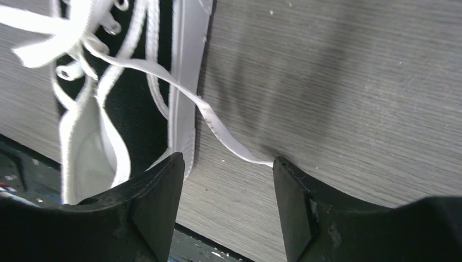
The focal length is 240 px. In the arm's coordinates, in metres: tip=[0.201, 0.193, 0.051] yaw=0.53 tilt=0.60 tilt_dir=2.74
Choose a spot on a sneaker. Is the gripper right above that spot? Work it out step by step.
Sneaker: at (122, 48)
Spot straight below the gripper: (248, 133)
Gap right in the image ≈ -0.054 m
Gap up in the image ≈ 0.065 m
Image right, in the arm's axes = (cos(yaw), sin(yaw)) = (cos(0.53), sin(0.53)) = (0.863, 0.506)
Image up, in the arm's axes = (-sin(yaw), cos(yaw)) = (-0.506, 0.863)
Move = gap right × image right + gap up × image up = -0.054 × (0.863, 0.506) + 0.065 × (-0.506, 0.863) = (-0.079, 0.029) m
Goal = tip + move = (0.201, 0.193) + (-0.079, 0.029) = (0.122, 0.222) m
Length of the move = √((-0.079)² + 0.029²) = 0.084 m
Lined up (within 0.02 m)? 0.084 ≥ 0.02, so no
